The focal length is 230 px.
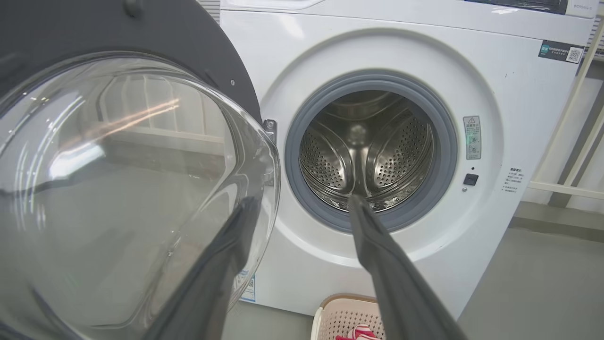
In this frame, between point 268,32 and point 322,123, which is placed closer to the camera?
point 268,32

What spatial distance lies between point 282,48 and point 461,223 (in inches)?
19.64

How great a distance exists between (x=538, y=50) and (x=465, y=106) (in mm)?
127

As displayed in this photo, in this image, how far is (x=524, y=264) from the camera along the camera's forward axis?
96.1 centimetres

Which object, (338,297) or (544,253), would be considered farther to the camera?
(544,253)

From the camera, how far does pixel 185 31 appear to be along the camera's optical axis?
0.775 ft

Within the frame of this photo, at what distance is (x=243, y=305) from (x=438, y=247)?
0.553 m

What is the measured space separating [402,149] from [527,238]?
0.993m

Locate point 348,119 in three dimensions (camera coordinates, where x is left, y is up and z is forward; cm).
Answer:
(-15.8, 22.2, 79.4)

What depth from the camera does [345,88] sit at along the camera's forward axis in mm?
422

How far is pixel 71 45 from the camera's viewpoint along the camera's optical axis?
0.155m

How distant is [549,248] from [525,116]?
118.7 cm

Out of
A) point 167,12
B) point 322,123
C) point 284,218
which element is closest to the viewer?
point 167,12

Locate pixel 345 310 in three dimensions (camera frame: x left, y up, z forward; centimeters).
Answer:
(-10.5, -32.1, 57.7)

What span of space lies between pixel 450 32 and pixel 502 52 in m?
0.089

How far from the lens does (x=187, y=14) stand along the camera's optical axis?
0.768 ft

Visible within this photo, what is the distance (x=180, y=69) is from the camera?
9.47 inches

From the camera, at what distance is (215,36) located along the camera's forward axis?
276 millimetres

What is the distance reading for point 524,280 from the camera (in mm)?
870

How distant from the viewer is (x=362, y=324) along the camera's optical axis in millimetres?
581

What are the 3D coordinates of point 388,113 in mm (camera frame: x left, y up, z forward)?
(-279, 230, 747)

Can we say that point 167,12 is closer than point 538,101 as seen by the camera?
Yes

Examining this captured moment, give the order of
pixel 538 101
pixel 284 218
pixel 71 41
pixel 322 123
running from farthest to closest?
1. pixel 322 123
2. pixel 284 218
3. pixel 538 101
4. pixel 71 41
